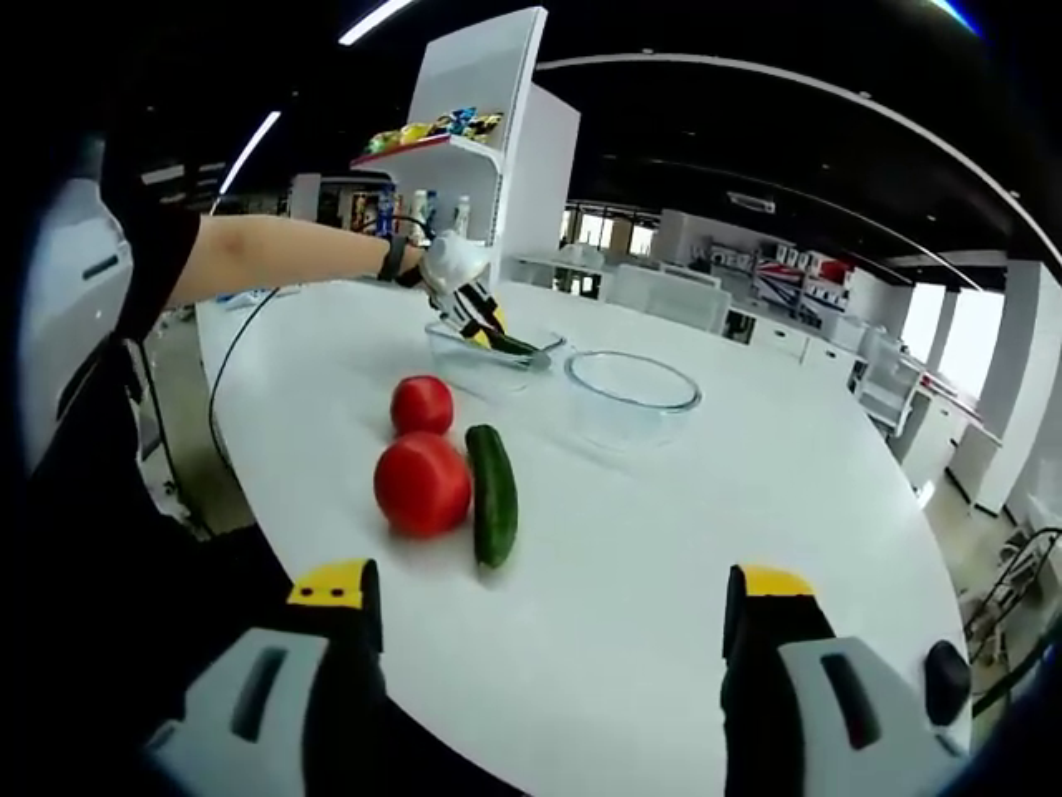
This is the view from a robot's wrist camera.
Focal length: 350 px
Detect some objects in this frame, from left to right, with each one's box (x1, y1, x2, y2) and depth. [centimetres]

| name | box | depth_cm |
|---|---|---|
| white display shelf | [350, 134, 501, 183] | 98.9 |
| red tomato | [373, 432, 471, 538] | 21.9 |
| bottle | [375, 184, 395, 237] | 112.0 |
| red tomato | [390, 375, 453, 435] | 32.8 |
| bottle | [408, 189, 428, 246] | 100.7 |
| bottle | [453, 194, 470, 237] | 119.4 |
| green cucumber | [465, 425, 518, 568] | 24.1 |
| green cucumber | [485, 327, 539, 357] | 53.8 |
| round glass bowl | [564, 350, 702, 450] | 35.2 |
| white chair | [606, 264, 730, 334] | 114.4 |
| white chair | [820, 309, 868, 352] | 172.0 |

